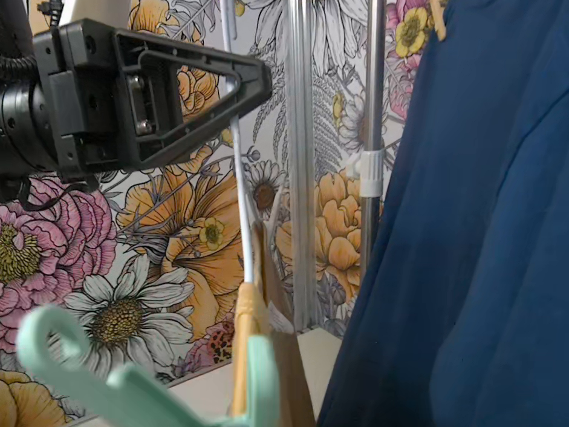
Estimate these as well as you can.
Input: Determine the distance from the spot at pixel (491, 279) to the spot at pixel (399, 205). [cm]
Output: About 26.8 centimeters.
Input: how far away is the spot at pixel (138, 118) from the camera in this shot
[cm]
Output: About 22.0 centimeters.
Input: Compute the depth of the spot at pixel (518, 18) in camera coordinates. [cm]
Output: About 28.0 centimeters.
